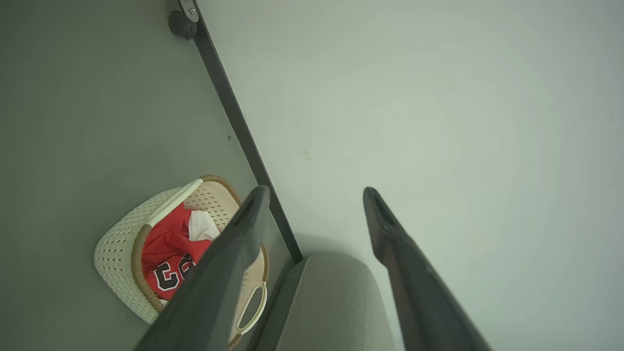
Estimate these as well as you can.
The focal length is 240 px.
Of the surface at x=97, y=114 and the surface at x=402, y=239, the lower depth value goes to the surface at x=402, y=239.
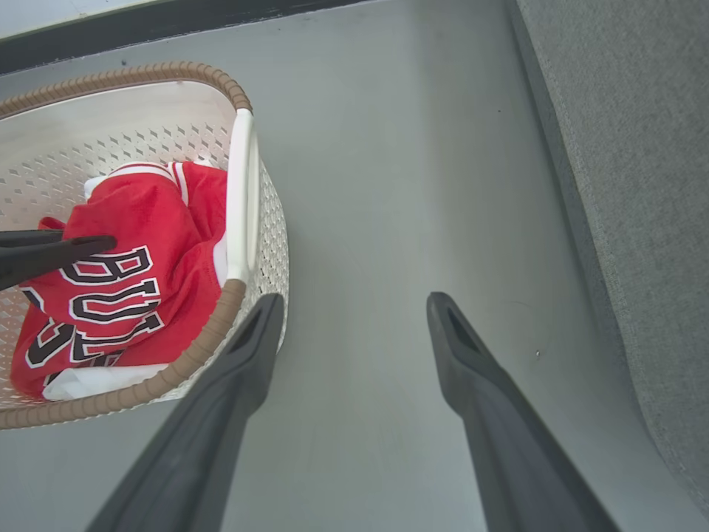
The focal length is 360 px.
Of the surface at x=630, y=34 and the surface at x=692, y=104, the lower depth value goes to the surface at x=692, y=104.
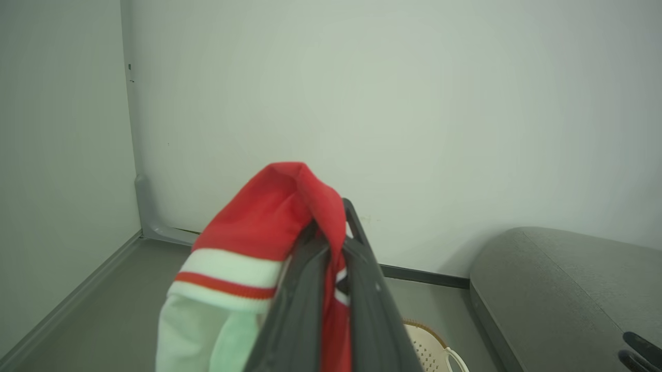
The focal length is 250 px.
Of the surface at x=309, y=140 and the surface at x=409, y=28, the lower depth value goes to the surface at x=409, y=28.
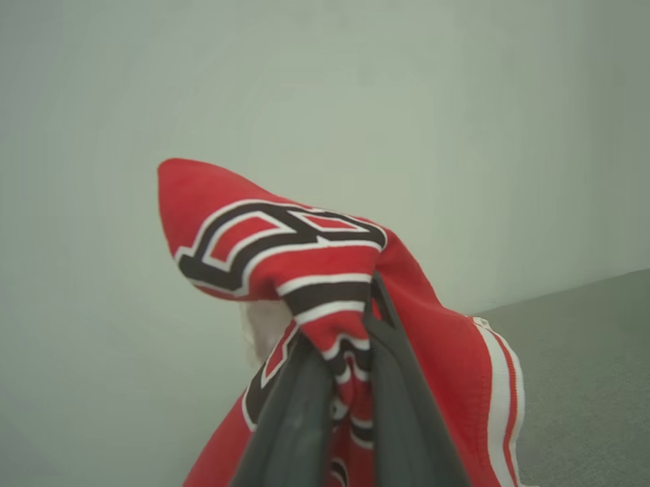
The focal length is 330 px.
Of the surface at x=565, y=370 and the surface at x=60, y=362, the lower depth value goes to the surface at x=565, y=370.
